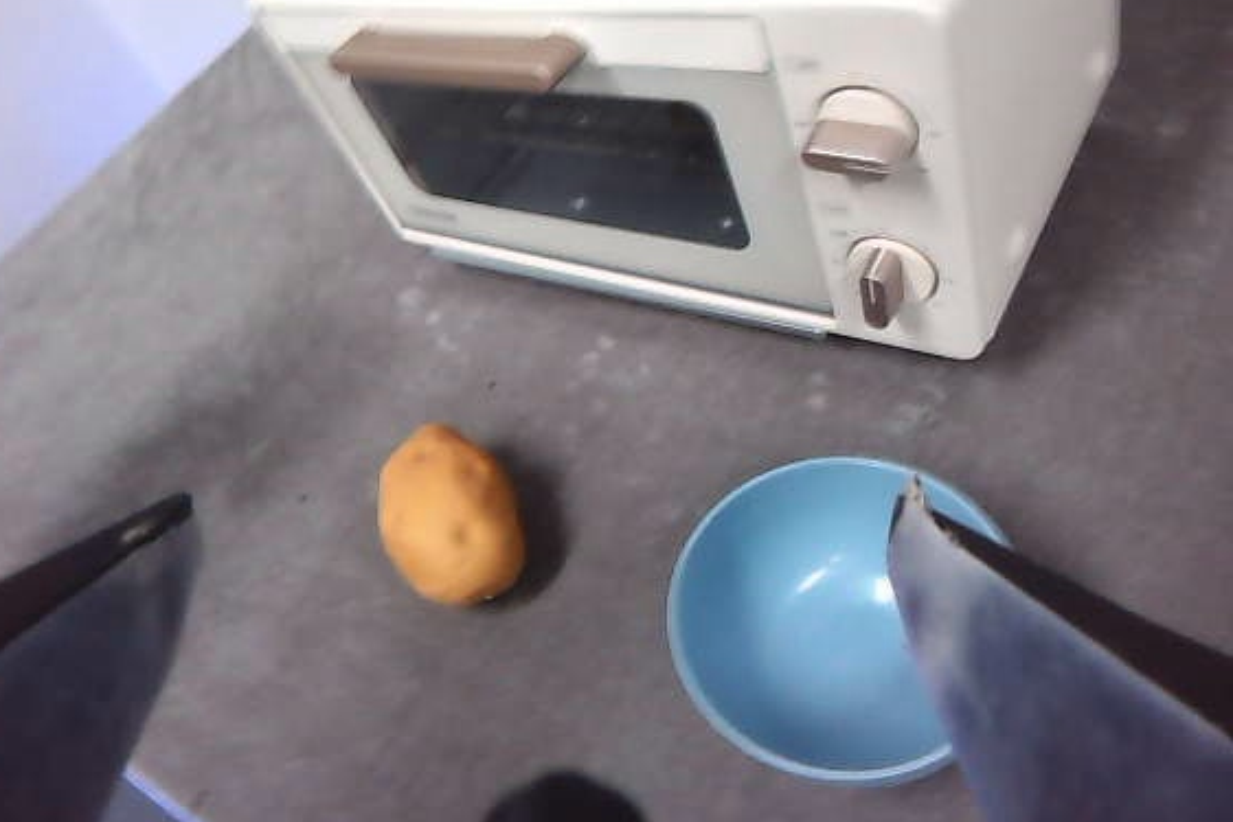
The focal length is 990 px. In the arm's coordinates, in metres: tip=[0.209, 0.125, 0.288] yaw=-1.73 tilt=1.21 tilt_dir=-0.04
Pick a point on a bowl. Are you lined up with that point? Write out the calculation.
Bowl: at (817, 645)
Where the gripper would land, going straight down: below the picture
Offset right in the picture ≈ 0.029 m
Offset up in the picture ≈ 0.120 m
Picture right, in the arm's axes = (cos(yaw), sin(yaw)) = (cos(-1.73), sin(-1.73)) = (-0.159, -0.987)
Picture up, in the arm's axes = (-sin(yaw), cos(yaw)) = (0.987, -0.159)
Move = offset right * picture right + offset up * picture up = 0.029 * (-0.159, -0.987) + 0.120 * (0.987, -0.159) = (0.114, -0.048) m
Target = tip + move = (0.209, 0.125) + (0.114, -0.048) = (0.323, 0.077) m
Distance to move = sqrt(0.114^2 + (-0.048)^2) = 0.124 m
Lined up (within 0.02 m)? 0.124 >= 0.02, so no
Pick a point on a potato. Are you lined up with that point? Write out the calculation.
Potato: at (453, 511)
Where the gripper would land, going straight down: below the picture
Offset right in the picture ≈ -0.111 m
Offset up in the picture ≈ 0.183 m
Picture right, in the arm's axes = (cos(yaw), sin(yaw)) = (cos(-1.73), sin(-1.73)) = (-0.159, -0.987)
Picture up, in the arm's axes = (-sin(yaw), cos(yaw)) = (0.987, -0.159)
Move = offset right * picture right + offset up * picture up = -0.111 * (-0.159, -0.987) + 0.183 * (0.987, -0.159) = (0.198, 0.080) m
Target = tip + move = (0.209, 0.125) + (0.198, 0.080) = (0.407, 0.205) m
Distance to move = sqrt(0.198^2 + 0.080^2) = 0.214 m
Lined up (within 0.02 m)? 0.214 >= 0.02, so no
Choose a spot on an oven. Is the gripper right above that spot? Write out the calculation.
Oven: at (709, 71)
Where the gripper would land, going straight down: below the picture
Offset right in the picture ≈ 0.036 m
Offset up in the picture ≈ 0.261 m
Picture right, in the arm's axes = (cos(yaw), sin(yaw)) = (cos(-1.73), sin(-1.73)) = (-0.159, -0.987)
Picture up, in the arm's axes = (-sin(yaw), cos(yaw)) = (0.987, -0.159)
Move = offset right * picture right + offset up * picture up = 0.036 * (-0.159, -0.987) + 0.261 * (0.987, -0.159) = (0.252, -0.077) m
Target = tip + move = (0.209, 0.125) + (0.252, -0.077) = (0.461, 0.048) m
Distance to move = sqrt(0.252^2 + (-0.077)^2) = 0.264 m
Lined up (within 0.02 m)? 0.264 >= 0.02, so no
